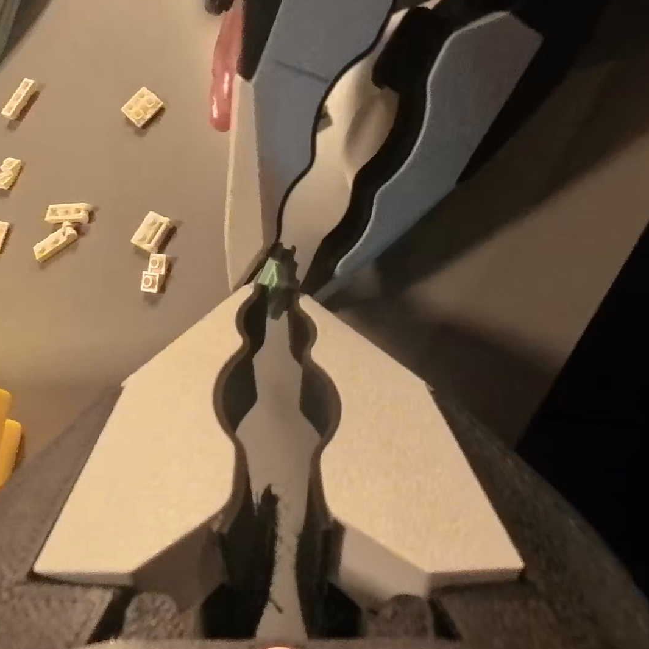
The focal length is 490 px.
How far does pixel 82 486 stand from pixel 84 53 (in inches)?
10.86

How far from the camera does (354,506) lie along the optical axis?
72mm

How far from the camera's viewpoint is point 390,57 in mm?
153

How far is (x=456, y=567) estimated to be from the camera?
0.065 metres

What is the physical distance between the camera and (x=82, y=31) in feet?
0.894

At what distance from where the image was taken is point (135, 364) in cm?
19.0

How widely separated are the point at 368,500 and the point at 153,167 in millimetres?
198

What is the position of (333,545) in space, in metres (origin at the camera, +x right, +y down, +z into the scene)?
(0.001, 0.033, 0.071)

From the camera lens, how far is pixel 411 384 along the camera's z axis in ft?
0.324

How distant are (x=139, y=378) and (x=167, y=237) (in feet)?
0.412

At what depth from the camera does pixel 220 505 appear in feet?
0.230

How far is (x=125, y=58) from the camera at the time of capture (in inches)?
10.01

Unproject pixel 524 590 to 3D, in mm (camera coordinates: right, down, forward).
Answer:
(25, 34, 64)

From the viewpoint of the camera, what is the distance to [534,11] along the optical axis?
0.133 m

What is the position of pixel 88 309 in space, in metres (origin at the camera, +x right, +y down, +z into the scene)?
(-0.103, -0.006, 0.205)
